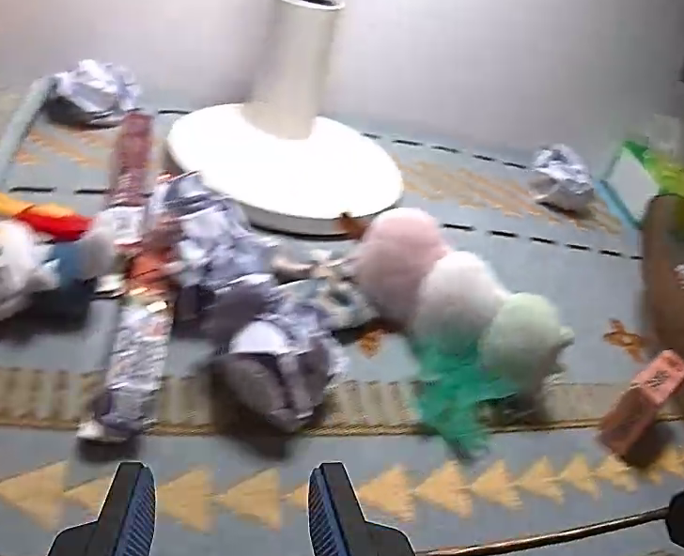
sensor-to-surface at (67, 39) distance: 38 cm.
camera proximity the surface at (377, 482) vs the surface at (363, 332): The surface at (377, 482).
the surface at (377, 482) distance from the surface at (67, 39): 38 cm.
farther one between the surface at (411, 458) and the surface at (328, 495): The surface at (411, 458).
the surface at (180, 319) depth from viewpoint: 26 cm.
